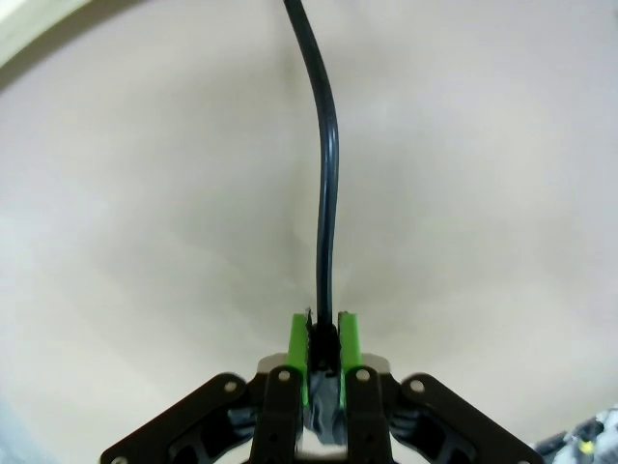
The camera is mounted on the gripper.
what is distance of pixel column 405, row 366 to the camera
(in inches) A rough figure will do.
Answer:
8 inches
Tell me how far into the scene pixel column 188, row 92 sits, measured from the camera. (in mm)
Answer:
144 millimetres
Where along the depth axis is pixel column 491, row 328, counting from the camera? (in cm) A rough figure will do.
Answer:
19 centimetres
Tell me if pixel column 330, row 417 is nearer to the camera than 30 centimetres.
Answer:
Yep
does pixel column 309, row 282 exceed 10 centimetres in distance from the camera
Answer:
Yep
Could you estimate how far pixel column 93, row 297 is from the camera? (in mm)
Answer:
191 millimetres
